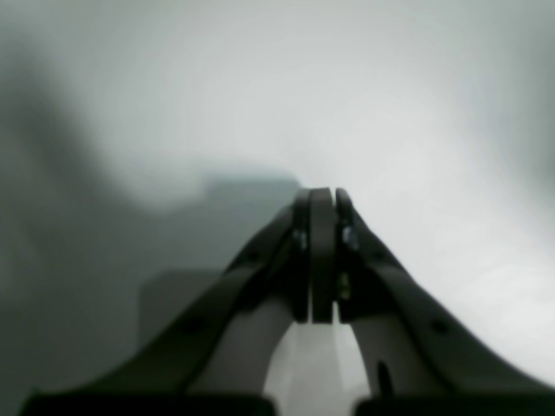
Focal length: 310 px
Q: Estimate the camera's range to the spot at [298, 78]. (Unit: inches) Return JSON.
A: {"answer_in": 5.6}
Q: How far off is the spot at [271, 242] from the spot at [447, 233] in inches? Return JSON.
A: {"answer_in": 3.6}
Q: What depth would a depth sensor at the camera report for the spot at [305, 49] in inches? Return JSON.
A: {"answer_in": 5.6}
